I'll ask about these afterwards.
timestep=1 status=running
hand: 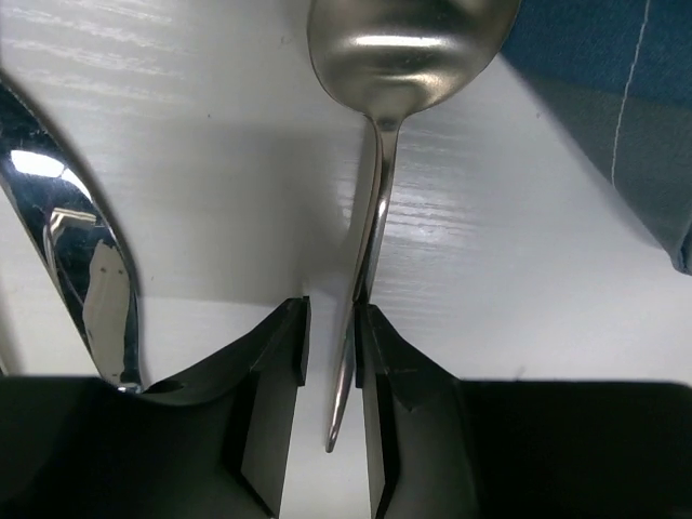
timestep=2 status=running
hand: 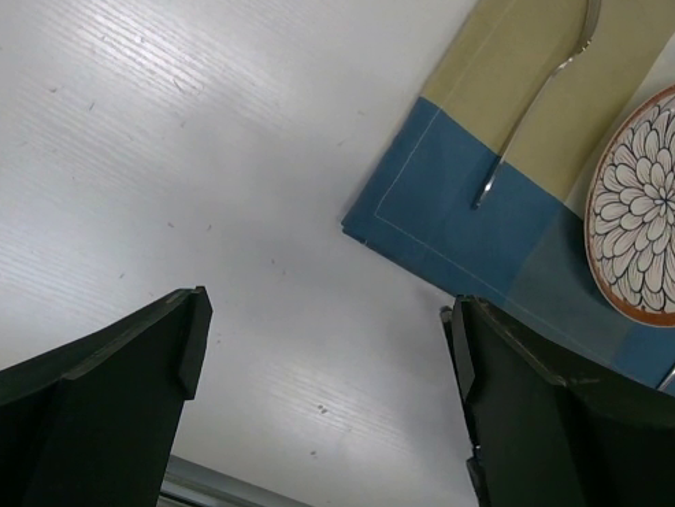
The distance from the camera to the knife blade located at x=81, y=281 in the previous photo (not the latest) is 12.8 cm.
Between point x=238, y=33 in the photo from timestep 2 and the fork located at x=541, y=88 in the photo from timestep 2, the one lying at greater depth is the fork located at x=541, y=88 in the photo from timestep 2.
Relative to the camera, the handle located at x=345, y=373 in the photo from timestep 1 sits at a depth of 17.6 cm.
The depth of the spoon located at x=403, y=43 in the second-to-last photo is 9.5 cm.
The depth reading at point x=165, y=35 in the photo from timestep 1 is 9.7 cm.
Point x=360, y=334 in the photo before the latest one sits 13.6 cm from the camera.
